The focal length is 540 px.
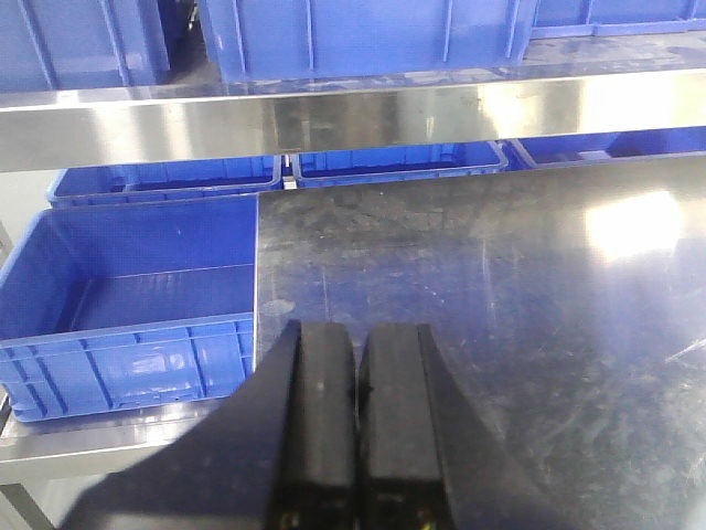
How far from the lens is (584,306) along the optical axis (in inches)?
15.83

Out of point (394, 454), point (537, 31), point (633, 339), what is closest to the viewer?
point (394, 454)

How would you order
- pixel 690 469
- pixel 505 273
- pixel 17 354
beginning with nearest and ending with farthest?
1. pixel 690 469
2. pixel 505 273
3. pixel 17 354

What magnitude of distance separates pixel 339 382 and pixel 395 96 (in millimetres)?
418

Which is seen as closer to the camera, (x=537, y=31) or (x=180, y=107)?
(x=180, y=107)

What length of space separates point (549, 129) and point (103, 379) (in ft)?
2.120

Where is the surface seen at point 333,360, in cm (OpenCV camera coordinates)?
(-0.1, 2.3, 10.5)

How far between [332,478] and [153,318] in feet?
3.027

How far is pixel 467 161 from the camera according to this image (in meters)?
1.132

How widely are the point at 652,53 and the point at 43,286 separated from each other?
916 millimetres

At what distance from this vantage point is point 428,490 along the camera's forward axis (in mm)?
74

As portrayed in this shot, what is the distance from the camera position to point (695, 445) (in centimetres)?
31.0

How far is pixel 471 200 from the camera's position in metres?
0.518

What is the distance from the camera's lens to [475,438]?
81mm

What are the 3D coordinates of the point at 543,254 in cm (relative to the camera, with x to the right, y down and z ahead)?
(16.8, 1.1, 45.2)

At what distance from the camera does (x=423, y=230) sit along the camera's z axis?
481mm

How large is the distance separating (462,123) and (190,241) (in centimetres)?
64.2

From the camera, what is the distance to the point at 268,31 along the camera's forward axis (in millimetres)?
506

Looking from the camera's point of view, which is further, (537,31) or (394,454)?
(537,31)

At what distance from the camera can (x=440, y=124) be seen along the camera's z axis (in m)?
0.509

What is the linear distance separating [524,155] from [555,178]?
18.62 inches

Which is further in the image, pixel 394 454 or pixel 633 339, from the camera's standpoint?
pixel 633 339

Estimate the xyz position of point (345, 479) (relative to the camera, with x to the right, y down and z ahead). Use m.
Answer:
(0.001, 0.035, 0.080)
